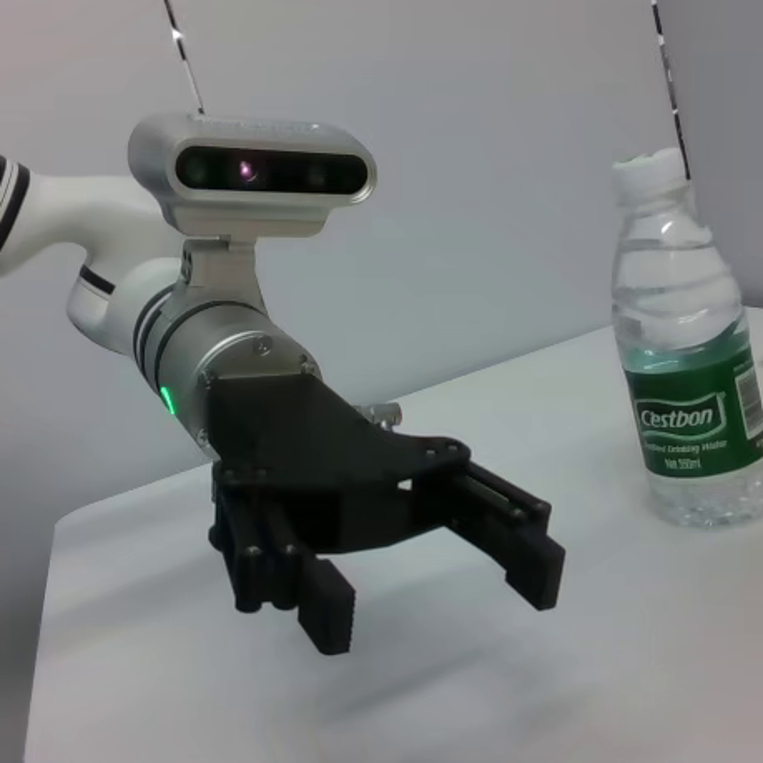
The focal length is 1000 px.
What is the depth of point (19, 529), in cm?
84.3
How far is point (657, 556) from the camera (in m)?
0.47
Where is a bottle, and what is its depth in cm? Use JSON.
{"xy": [680, 379], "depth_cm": 46.4}
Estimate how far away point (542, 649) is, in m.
0.42
